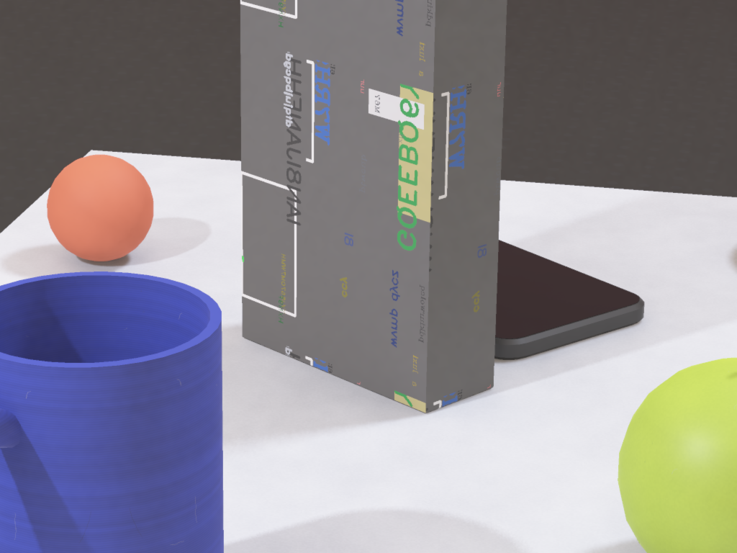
depth to the ball seen at [100, 207]: 90.0cm
the spot at [259, 27] camera depth: 80.0cm
est. distance the spot at [624, 67] to the ball seen at [100, 207]: 284.7cm
depth reading for the spot at [39, 463]: 57.7cm
